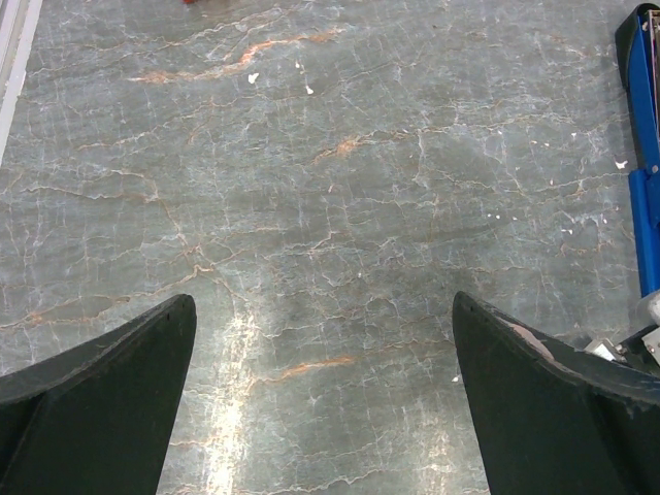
Query: Is the separation between the spot at column 301, row 389 and the camera under 60 centimetres? Return JSON.
Result: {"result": true}
Query: Give me the direct distance from the spot at column 1, row 208 to the spot at column 106, row 55. I need it in cm. Return JSON.
Result: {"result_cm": 14.8}
Query: Estimate the real-world distance between the spot at column 543, row 31 and the spot at column 301, row 389. I need it in cm. Return JSON.
Result: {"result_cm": 36.5}
Query: Is it more than 96 centimetres from the camera to the spot at column 543, row 31? Return JSON.
Result: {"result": false}
Query: Range to the spot at column 106, row 55 (cm)? Return JSON.
Result: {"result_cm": 36.3}
Query: Depth estimate for the spot at column 1, row 208, please. I need it in cm. Return JSON.
Result: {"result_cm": 33.8}
